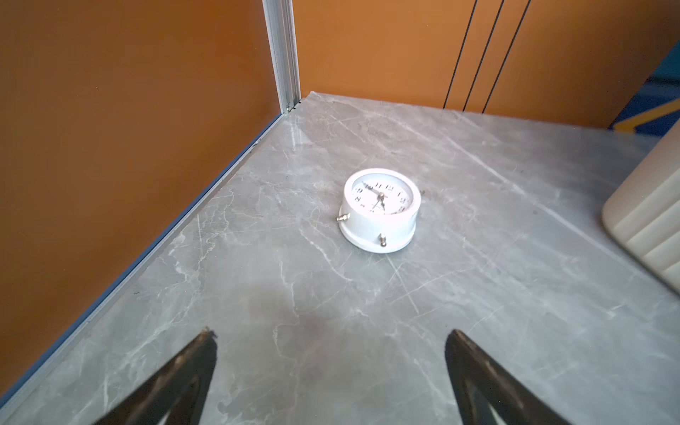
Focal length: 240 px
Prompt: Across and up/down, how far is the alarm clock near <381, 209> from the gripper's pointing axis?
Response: The gripper should go 5.4 cm to the right and 2.3 cm down.

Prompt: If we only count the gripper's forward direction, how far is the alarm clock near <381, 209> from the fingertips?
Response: The alarm clock near <381, 209>: 15.6 cm.

